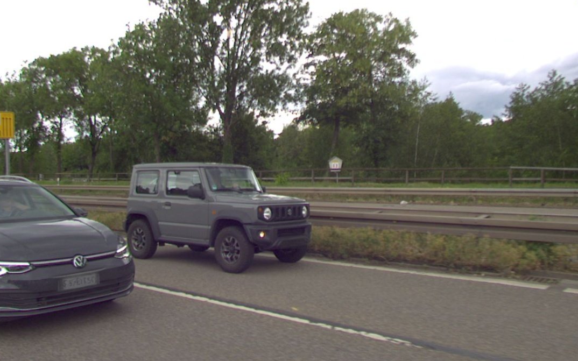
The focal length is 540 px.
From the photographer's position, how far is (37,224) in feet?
21.0

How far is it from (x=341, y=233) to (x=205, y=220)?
8.89 feet

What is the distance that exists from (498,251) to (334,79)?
25.9 metres

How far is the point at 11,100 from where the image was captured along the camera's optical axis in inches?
2284

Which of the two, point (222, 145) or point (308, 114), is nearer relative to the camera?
point (308, 114)

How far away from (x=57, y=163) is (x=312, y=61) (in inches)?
1381

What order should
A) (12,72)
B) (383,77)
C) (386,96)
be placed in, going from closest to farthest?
(386,96) < (383,77) < (12,72)

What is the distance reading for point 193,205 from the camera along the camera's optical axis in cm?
912

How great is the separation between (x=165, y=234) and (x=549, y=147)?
28241 millimetres

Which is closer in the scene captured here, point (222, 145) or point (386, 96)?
point (386, 96)

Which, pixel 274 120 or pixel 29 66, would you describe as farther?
pixel 29 66

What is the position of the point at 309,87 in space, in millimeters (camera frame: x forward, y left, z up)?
(38225, -1410, 6455)

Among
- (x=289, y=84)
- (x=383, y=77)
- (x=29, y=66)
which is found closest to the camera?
(x=383, y=77)

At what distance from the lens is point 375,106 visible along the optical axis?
3341cm

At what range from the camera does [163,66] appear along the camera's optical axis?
35.6m

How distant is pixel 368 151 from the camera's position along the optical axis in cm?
3370

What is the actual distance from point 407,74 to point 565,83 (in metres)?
9.62

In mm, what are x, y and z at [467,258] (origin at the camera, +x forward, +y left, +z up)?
(8362, -2685, -1141)

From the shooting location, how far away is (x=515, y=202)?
23368 mm

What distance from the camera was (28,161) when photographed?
62905 mm

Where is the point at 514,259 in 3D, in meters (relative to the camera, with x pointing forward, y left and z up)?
(8.04, -3.25, -1.11)

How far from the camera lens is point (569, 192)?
22130 millimetres

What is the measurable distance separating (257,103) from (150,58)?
7951 millimetres
